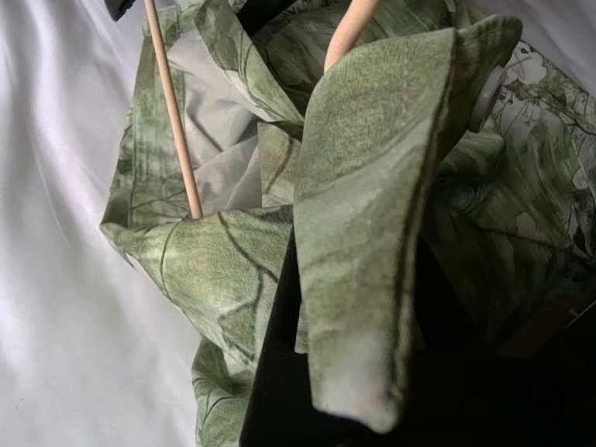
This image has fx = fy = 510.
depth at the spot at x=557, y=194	420 millimetres.
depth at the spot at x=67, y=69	326 millimetres.
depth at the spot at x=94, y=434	270 millimetres.
